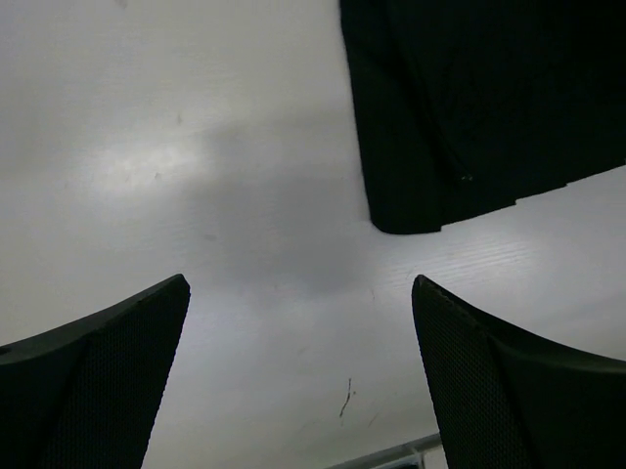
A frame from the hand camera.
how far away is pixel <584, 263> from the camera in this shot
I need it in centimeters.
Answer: Close to 38.0cm.
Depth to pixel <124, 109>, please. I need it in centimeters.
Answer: Close to 26.8cm.
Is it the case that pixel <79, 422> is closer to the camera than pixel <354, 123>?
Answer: yes
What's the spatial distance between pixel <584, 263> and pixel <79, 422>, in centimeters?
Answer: I'd say 43.9cm.
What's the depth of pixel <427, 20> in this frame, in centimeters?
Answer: Close to 28.1cm.
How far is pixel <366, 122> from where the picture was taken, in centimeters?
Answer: Depth: 29.8cm.
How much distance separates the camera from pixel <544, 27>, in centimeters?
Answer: Close to 30.3cm.
